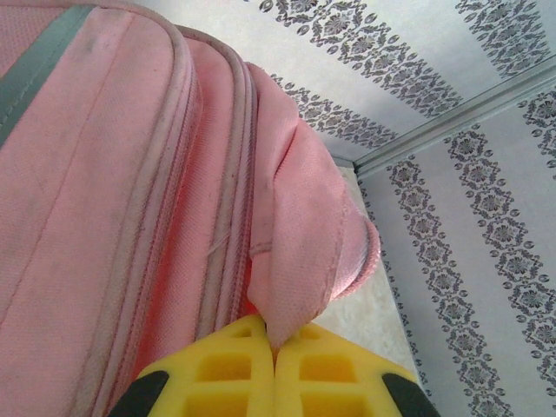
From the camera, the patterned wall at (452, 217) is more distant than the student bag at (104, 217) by 57 cm.
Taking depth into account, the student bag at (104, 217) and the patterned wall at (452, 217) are 71 cm apart.
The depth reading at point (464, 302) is 66 cm.
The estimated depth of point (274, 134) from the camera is 10 cm.
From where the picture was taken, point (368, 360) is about 7 cm away.
